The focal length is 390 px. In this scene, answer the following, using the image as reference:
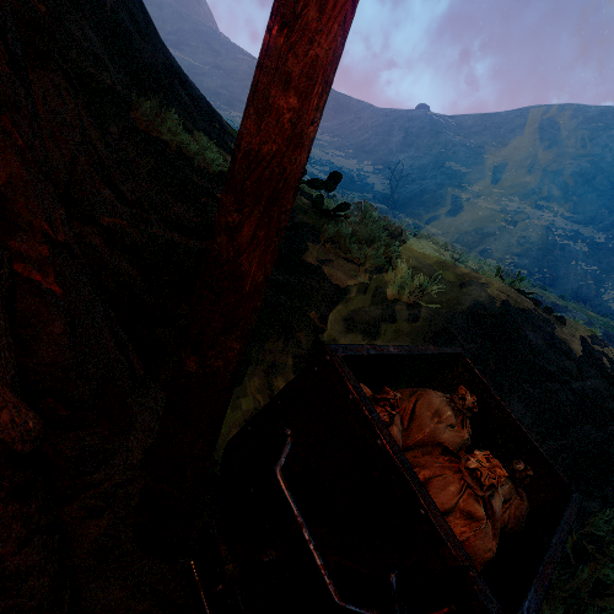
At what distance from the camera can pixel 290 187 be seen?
1.40m

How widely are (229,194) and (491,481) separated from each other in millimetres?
1385

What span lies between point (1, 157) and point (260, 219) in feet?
3.34

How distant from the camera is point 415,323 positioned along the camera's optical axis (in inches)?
144

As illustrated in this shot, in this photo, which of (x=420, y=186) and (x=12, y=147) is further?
(x=420, y=186)

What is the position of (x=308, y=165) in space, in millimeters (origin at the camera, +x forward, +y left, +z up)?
(61607, -235, 21589)

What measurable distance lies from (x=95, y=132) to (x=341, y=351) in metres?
2.32

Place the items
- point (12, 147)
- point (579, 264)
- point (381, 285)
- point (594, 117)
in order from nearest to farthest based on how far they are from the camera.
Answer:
point (12, 147)
point (381, 285)
point (579, 264)
point (594, 117)

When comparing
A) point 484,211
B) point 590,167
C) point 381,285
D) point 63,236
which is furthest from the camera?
point 590,167

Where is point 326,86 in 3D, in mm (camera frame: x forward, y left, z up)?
(1329, -61, 717)

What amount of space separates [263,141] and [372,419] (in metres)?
1.00

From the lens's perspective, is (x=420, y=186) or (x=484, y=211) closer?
(x=484, y=211)

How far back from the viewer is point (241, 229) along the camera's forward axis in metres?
1.44

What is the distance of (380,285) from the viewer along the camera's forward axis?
3.86 m

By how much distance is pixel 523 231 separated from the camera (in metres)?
47.6

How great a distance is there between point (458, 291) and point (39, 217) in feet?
12.8

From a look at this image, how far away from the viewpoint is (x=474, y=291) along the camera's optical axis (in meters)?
4.54

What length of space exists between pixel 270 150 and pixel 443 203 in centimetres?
5747

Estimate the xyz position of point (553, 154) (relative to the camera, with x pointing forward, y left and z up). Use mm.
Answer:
(69375, -41591, 25648)

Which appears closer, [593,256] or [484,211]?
[593,256]

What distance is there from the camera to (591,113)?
78.1 metres

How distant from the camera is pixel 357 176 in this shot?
64665 mm

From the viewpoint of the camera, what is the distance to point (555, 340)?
461 cm
